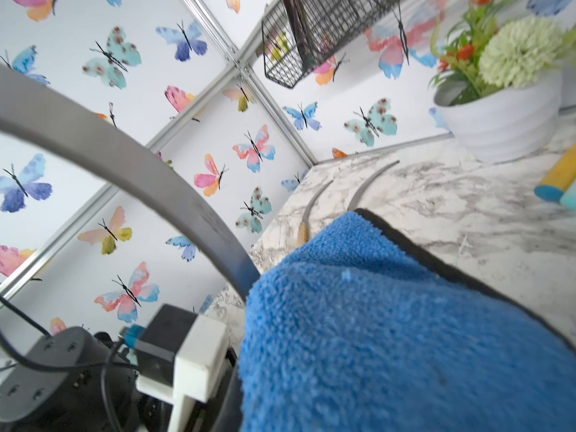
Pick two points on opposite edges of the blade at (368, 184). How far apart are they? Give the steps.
Physical size ≈ 13.7 cm
Endpoints: (347, 208), (389, 163)
Apparent size = √((389 − 347)² + (208 − 163)²) = 62 px
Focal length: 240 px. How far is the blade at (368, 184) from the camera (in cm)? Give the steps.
Depth = focal length × physical size ÷ apparent size = 240 × 13.7 ÷ 62 = 53.0 cm
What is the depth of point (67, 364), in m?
0.156
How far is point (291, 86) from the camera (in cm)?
49.3
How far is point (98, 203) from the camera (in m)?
0.573
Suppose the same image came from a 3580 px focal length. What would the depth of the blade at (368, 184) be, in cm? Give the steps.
Depth = focal length × physical size ÷ apparent size = 3580 × 13.7 ÷ 62 = 791.1 cm
